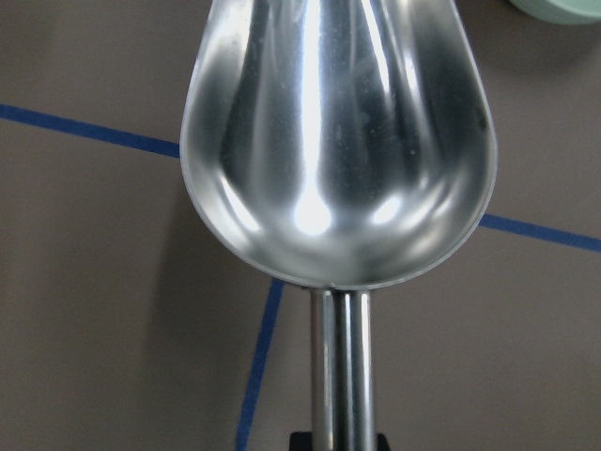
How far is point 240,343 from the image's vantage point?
31.6 centimetres

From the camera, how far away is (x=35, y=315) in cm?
30.5

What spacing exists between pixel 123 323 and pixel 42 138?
0.141m

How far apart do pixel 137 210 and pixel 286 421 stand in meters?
0.187

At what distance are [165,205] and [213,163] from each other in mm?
181

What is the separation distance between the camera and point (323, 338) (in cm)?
12.1

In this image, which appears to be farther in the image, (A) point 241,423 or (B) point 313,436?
(A) point 241,423

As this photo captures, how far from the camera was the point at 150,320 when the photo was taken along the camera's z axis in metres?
0.311

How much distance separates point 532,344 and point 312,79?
287 mm

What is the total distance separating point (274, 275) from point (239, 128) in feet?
0.173

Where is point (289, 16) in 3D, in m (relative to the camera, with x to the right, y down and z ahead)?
(-0.004, -0.075, 0.156)

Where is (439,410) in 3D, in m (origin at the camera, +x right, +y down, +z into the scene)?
(0.105, 0.141, 0.328)

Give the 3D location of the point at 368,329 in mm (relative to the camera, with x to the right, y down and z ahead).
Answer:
(19, 30, 122)

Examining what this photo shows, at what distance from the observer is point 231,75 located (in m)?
0.148

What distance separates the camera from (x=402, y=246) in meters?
0.129

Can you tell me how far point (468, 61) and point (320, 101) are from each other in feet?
0.171

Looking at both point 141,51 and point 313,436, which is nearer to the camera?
point 313,436

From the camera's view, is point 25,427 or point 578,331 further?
point 578,331

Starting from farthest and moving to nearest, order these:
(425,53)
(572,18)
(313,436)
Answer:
(572,18), (425,53), (313,436)

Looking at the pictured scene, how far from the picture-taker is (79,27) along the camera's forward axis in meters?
0.299

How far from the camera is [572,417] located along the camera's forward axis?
0.336 metres

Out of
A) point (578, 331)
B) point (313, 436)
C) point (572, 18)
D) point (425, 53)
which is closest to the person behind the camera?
point (313, 436)

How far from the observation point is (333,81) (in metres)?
0.152
